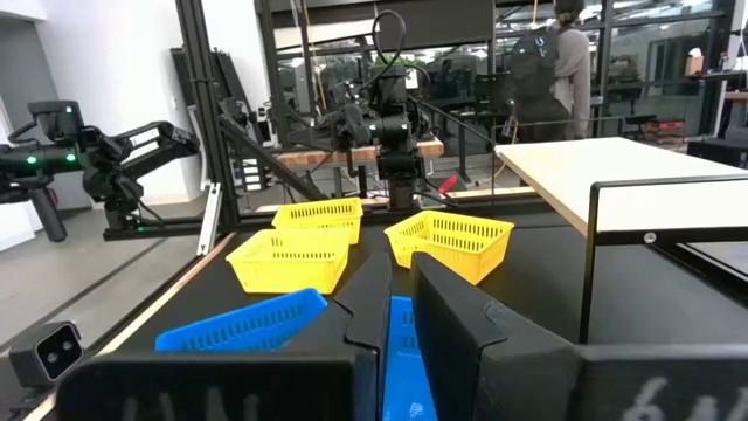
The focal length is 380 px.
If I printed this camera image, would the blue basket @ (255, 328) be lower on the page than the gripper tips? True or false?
true
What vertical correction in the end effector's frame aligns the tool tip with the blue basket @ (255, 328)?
down 7.3 inches
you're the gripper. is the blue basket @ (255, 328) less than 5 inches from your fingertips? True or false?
false
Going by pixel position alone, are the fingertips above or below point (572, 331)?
above
